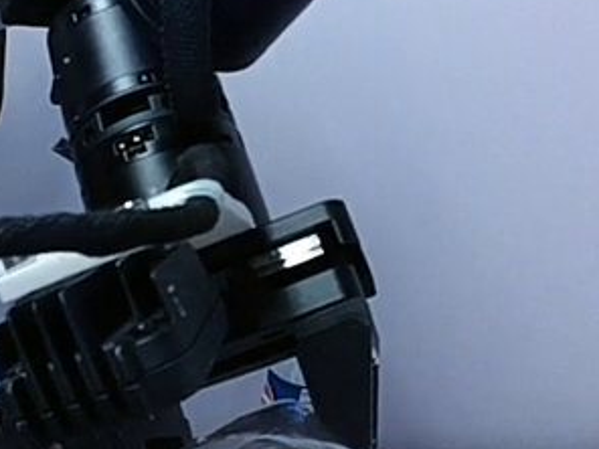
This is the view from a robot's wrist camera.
camera-nearest of point <81, 136> and point <235, 209>:
point <235, 209>
far object point <164, 148> vs point <575, 280>:
point <575, 280>
camera-to-point <21, 233> distance:
4.2 inches
nearer of point <207, 90> and point <510, 429>:
point <207, 90>
